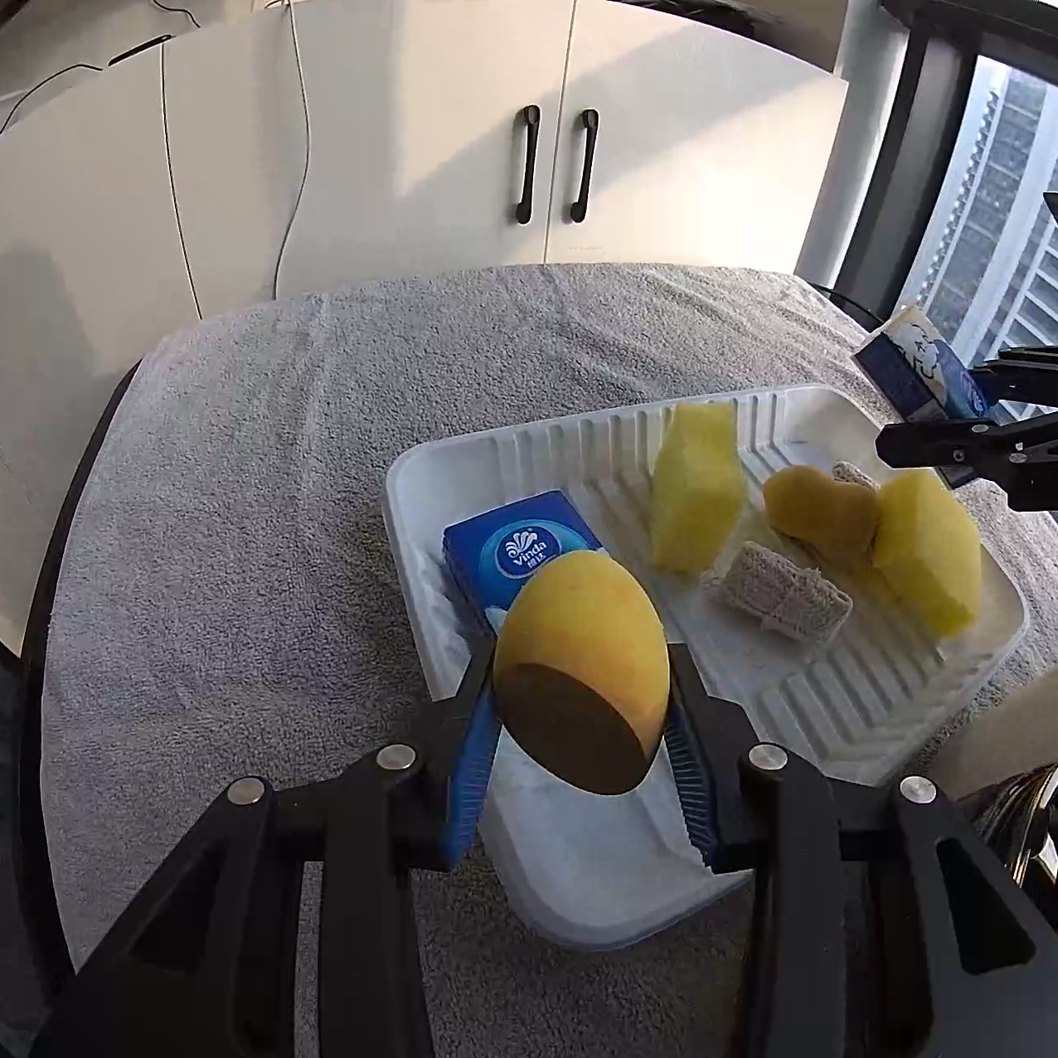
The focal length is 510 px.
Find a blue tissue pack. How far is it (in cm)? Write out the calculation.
Location: (492, 551)
Opposite edges: (459, 590), (575, 507)
Apparent size = √((575 − 459)² + (590 − 507)²) = 143 px
Real size ≈ 5.4 cm
Depth = focal length × real size ÷ apparent size = 510 × 5.4 ÷ 143 = 19.3 cm
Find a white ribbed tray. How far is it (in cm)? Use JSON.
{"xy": [593, 870], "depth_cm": 13.5}
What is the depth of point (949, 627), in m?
0.191
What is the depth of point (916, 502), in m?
0.198
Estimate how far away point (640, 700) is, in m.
0.091
